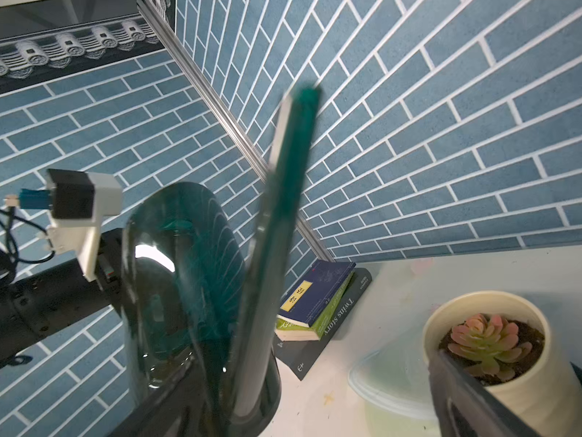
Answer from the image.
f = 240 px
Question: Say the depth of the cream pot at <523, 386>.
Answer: About 0.156 m.

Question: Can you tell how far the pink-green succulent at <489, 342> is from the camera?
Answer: 0.203 m, roughly.

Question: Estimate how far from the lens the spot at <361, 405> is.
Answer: Estimated at 0.348 m.

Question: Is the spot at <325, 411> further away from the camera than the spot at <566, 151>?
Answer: Yes.

